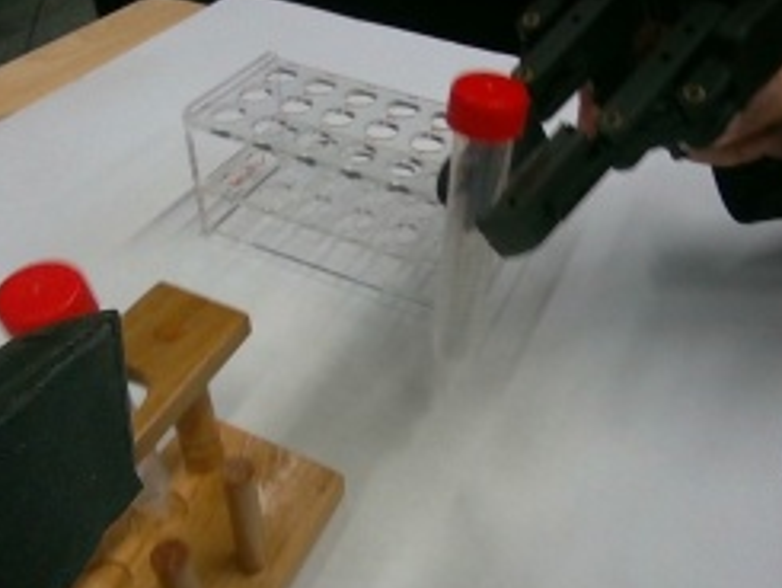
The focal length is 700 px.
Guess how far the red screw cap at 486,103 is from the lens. Around 17.9 cm.
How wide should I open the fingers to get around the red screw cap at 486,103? It measures about 1.9 cm.
